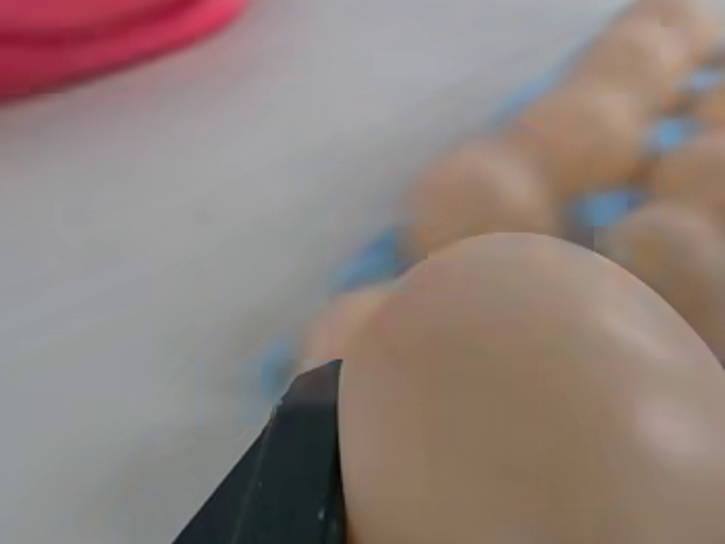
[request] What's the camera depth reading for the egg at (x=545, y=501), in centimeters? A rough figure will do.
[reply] Approximately 6 cm
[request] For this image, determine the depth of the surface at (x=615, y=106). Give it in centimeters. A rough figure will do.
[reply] Approximately 24 cm
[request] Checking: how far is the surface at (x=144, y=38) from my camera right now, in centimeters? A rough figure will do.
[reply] Approximately 36 cm
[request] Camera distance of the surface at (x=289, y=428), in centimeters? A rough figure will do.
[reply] Approximately 8 cm
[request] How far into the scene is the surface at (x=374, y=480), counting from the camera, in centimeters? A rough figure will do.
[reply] Approximately 7 cm
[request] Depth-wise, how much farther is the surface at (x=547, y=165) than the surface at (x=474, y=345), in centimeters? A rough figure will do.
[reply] Approximately 15 cm
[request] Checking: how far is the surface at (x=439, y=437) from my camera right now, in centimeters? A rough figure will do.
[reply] Approximately 7 cm
